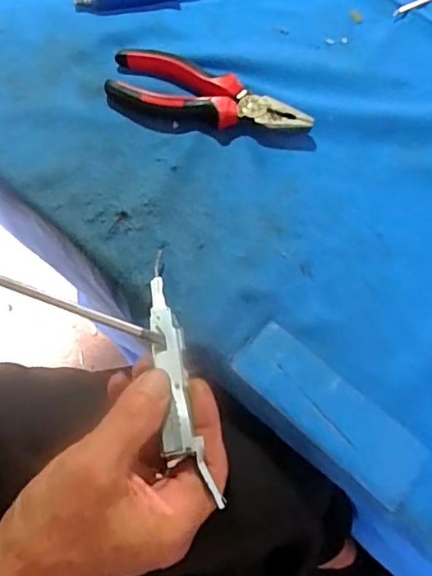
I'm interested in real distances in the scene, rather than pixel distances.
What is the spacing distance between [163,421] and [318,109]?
0.26 meters

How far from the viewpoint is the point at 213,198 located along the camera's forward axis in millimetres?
375

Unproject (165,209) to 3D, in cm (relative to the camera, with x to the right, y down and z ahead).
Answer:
(-3.6, -5.6, 36.8)

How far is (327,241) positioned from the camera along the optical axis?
0.37 metres

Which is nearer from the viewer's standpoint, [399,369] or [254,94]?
[399,369]

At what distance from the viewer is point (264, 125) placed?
1.273 feet

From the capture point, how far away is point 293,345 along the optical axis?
0.35 metres

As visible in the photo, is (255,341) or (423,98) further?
(423,98)

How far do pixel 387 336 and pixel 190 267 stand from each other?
13.1cm

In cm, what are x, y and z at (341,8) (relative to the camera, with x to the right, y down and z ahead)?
(11.3, -25.1, 45.1)

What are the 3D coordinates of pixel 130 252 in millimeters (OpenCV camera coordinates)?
(-58, -25, 356)

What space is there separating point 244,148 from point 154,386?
189 millimetres

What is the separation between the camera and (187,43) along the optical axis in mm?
423

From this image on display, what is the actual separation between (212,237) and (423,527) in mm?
200

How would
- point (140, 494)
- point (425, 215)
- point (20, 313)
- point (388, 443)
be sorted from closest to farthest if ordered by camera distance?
point (140, 494)
point (388, 443)
point (425, 215)
point (20, 313)

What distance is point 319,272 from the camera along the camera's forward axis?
0.36m

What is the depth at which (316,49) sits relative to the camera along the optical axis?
43.5 cm

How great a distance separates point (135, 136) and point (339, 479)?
0.26 meters

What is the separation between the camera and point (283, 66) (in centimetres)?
42.7

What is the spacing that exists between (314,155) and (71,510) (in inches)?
11.08

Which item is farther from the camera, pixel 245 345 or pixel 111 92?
pixel 111 92

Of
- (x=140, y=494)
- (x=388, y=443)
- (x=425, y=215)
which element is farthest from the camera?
(x=425, y=215)

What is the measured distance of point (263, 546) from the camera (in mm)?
383
